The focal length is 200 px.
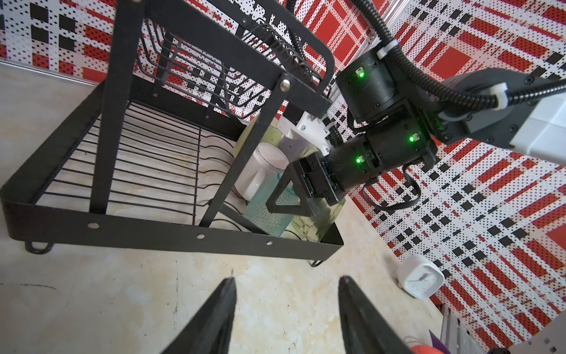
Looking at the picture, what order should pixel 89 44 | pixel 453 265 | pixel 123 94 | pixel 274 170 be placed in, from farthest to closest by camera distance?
pixel 453 265, pixel 89 44, pixel 274 170, pixel 123 94

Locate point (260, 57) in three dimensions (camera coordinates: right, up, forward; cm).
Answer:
(-1.7, 7.6, 13.7)

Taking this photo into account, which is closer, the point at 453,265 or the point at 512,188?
the point at 512,188

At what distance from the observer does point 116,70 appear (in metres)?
0.118

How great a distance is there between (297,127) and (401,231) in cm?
60.0

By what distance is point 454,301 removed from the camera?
0.581 metres

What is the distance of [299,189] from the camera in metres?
0.239

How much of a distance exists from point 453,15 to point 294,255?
30.73 inches

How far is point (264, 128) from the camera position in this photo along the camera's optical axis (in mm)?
168

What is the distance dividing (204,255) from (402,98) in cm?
30.1

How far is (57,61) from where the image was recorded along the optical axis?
0.367m

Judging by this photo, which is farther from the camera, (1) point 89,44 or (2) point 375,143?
(1) point 89,44

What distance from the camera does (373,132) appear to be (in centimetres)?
22.2

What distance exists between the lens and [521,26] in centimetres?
49.5

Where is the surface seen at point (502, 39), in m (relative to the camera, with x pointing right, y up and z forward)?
(0.564, 0.333, 0.517)

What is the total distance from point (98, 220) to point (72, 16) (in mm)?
384

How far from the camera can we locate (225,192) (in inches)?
8.14

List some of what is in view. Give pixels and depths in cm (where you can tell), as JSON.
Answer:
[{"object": "white mug", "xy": [260, 171], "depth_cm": 33.9}, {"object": "teal glass", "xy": [266, 211]}, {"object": "black wire dish rack", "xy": [122, 221]}]
